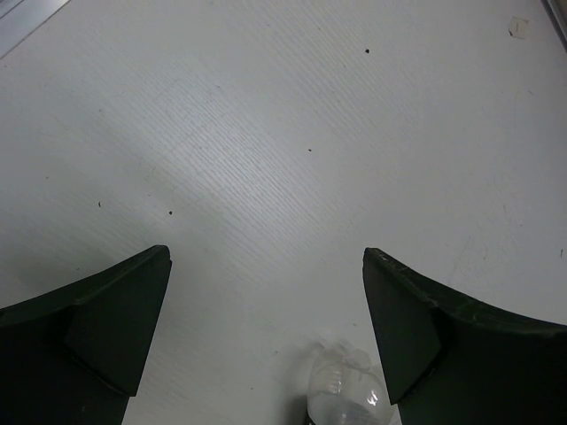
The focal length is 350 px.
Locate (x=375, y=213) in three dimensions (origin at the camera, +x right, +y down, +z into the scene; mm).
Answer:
(85, -2, 299)

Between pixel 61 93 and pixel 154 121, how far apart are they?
54mm

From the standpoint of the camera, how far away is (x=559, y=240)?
41.2cm

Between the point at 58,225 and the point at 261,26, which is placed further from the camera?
the point at 261,26

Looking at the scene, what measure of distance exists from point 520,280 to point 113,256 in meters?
0.414

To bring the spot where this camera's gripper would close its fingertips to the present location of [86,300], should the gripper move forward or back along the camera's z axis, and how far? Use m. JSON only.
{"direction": "back", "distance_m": 0.062}

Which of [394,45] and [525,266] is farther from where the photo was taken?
[525,266]

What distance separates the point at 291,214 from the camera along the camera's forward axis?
0.267 metres

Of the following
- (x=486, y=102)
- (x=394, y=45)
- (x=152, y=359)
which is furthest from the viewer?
(x=486, y=102)

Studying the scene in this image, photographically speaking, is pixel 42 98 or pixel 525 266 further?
pixel 525 266

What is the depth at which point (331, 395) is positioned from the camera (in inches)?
9.58

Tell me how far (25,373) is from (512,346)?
0.286 feet

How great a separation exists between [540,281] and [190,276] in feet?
1.322

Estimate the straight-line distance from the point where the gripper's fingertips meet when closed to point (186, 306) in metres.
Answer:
0.115

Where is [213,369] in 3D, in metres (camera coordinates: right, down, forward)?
(-0.045, 0.111, 0.249)

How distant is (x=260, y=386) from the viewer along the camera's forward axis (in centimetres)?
26.4

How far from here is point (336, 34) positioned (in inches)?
10.80

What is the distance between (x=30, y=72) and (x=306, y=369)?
0.910 feet

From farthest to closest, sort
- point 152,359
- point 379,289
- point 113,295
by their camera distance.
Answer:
point 152,359 > point 379,289 > point 113,295

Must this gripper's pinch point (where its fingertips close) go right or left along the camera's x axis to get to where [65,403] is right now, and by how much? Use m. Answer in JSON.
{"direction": "left", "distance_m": 0.044}

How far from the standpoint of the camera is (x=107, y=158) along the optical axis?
0.214 metres

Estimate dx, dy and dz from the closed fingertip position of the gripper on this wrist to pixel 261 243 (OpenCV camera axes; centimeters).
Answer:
(-0.6, 0.4, 10.9)

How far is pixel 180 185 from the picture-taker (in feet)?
0.763

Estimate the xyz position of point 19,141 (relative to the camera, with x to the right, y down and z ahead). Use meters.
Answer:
(-0.147, -0.042, 0.196)

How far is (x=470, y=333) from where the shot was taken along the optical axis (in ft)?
0.215

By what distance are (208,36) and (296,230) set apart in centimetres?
15.1

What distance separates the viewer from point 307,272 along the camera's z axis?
10.84 inches
